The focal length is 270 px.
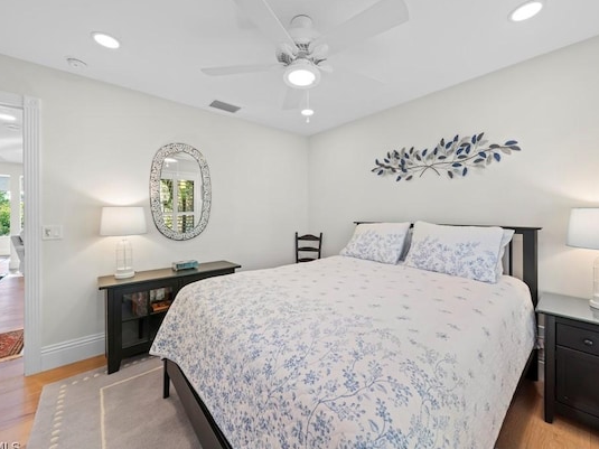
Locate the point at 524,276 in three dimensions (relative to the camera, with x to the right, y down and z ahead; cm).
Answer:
(184, 42, 220)

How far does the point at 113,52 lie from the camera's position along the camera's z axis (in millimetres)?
2126

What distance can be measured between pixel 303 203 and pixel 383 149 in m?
1.55

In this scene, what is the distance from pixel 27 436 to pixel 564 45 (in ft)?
15.0

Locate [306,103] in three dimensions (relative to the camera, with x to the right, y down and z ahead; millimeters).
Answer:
(80, -1377, 3056)

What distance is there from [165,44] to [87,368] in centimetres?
279

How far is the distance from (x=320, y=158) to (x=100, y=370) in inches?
141

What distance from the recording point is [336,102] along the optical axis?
120 inches

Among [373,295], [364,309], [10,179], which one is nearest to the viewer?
[364,309]

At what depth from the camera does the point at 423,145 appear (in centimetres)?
292

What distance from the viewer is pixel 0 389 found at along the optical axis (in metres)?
2.12

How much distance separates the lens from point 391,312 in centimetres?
138

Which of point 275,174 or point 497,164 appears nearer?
point 497,164

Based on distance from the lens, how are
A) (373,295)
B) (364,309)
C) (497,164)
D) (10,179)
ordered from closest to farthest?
(364,309)
(373,295)
(497,164)
(10,179)

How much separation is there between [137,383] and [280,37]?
271 cm

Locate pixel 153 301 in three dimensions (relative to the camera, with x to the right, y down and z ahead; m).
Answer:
(-1.44, 0.76, 2.69)

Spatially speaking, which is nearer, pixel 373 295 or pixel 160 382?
pixel 373 295

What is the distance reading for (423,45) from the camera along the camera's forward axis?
6.63 ft

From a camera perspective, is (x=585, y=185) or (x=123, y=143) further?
(x=123, y=143)

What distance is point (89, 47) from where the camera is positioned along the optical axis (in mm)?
2072

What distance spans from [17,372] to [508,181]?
4570mm

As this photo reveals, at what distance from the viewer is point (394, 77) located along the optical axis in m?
2.50

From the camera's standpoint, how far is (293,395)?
2.90 ft
